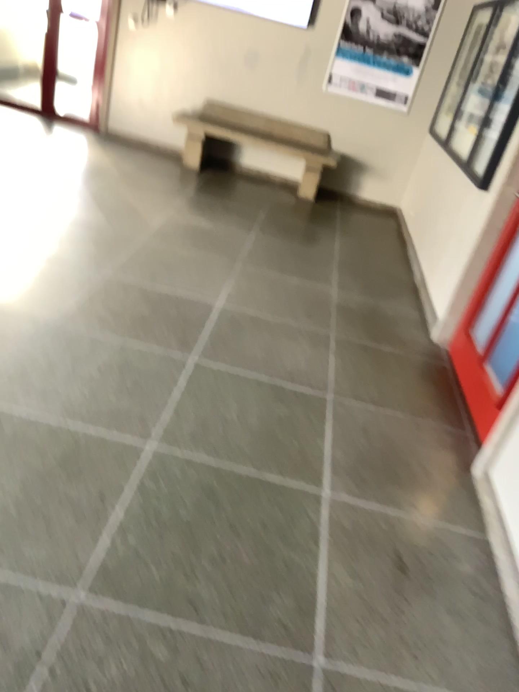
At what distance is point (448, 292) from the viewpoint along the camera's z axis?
3.78 meters

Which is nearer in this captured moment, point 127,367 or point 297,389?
point 127,367

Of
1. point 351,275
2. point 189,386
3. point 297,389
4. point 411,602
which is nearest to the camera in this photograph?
point 411,602

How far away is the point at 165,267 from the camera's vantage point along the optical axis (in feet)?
12.2

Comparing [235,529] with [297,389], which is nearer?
[235,529]

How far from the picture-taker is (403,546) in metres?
2.07

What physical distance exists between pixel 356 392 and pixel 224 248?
1.80 m

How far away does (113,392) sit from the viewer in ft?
8.04

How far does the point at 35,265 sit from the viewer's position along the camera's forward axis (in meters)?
3.33

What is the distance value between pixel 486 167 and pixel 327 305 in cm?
130

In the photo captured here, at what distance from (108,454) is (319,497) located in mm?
797

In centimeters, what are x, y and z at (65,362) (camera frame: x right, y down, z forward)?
(-86, 8, 256)

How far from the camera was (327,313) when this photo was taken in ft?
12.0

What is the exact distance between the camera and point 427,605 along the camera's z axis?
6.11ft

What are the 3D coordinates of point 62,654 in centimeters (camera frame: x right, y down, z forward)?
(-50, 78, 148)

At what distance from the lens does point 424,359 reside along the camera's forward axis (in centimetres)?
342

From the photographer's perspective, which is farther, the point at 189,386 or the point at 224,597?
the point at 189,386

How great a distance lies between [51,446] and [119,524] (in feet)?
1.42

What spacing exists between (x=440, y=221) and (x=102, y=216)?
8.34ft

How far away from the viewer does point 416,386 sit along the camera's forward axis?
3.12 meters

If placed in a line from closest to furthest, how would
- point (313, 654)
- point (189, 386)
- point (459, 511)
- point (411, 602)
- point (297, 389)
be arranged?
1. point (313, 654)
2. point (411, 602)
3. point (459, 511)
4. point (189, 386)
5. point (297, 389)

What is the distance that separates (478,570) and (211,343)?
160cm

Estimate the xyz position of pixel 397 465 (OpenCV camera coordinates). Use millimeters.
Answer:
(579, 513, 2471)
